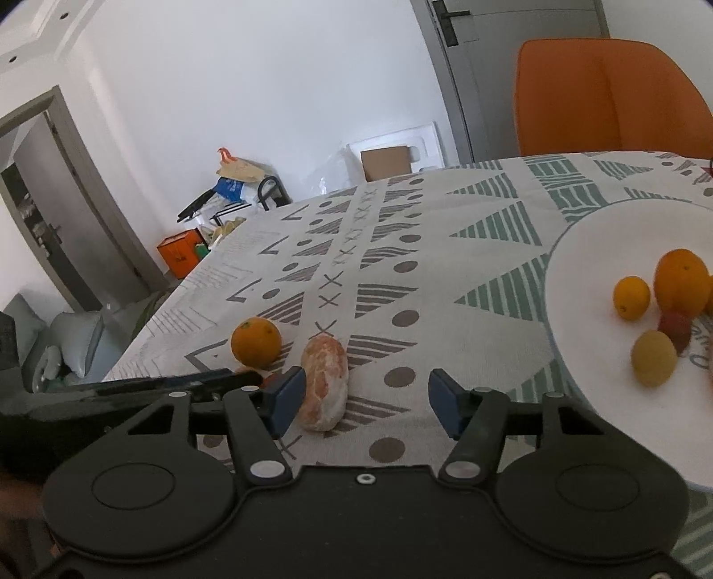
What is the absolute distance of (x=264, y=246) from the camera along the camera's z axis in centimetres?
40.8

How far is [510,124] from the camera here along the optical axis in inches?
51.21

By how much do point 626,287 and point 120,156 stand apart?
2886mm

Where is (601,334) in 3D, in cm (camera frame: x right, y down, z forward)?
(12.5, 2.1, 14.4)

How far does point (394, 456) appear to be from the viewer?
0.505ft

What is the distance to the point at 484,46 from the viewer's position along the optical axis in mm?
1086

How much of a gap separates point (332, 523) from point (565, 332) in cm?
13.3

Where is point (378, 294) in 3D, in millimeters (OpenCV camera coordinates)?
(9, -1, 250)

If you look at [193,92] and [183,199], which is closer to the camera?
[193,92]

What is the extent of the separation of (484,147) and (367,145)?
1.894ft

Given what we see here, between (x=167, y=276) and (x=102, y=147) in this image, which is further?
(x=167, y=276)

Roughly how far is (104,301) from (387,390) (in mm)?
3434

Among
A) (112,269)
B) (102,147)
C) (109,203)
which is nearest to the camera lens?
(102,147)

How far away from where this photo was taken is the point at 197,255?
7.115 ft

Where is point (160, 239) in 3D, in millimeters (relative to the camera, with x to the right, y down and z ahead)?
(-1687, -456, 2328)

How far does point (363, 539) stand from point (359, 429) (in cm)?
13.8

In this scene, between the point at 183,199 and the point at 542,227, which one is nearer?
the point at 542,227

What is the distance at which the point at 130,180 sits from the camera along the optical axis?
6.598 ft

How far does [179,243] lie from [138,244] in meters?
0.49

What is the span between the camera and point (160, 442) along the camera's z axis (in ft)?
0.19

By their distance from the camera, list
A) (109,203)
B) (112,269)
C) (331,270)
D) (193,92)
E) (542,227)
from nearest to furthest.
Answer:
(542,227) < (331,270) < (193,92) < (109,203) < (112,269)

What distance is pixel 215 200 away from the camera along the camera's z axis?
69.01 inches

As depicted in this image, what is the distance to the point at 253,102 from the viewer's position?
4.965 ft
